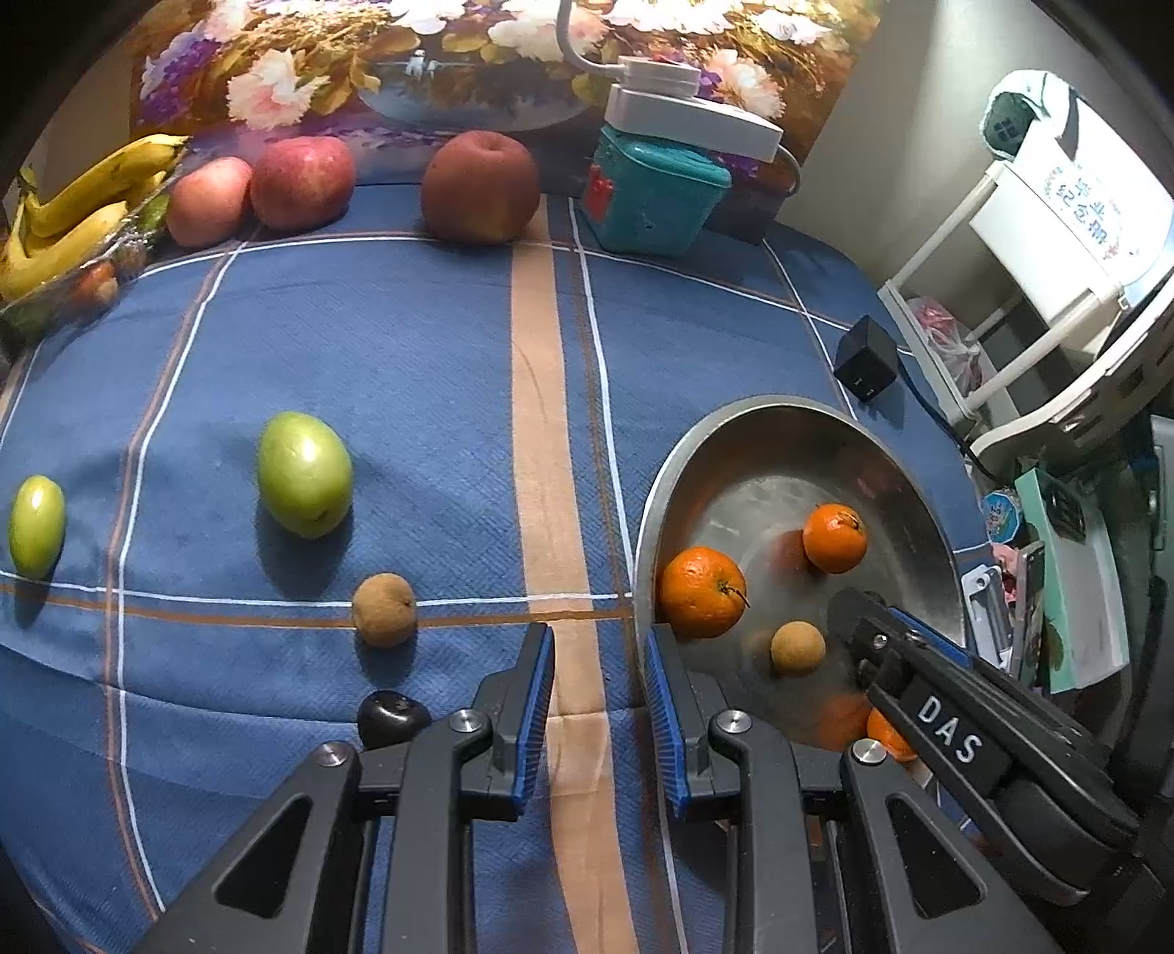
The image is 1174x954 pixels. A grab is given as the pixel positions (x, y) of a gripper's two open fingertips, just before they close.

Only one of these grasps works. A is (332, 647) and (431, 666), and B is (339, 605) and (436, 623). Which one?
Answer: B

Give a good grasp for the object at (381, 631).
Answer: [[341, 655], [433, 570]]

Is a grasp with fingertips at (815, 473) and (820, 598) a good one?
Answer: No

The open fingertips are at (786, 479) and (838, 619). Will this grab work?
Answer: No

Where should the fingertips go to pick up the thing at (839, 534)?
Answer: [[771, 542], [864, 578]]

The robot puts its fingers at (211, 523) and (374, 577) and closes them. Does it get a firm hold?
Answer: No

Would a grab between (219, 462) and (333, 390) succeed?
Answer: No

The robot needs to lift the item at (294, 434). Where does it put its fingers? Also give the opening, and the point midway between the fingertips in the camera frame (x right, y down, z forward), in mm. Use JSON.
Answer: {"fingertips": [[250, 529], [369, 443]], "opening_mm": 62, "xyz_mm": [-113, -13, 152]}

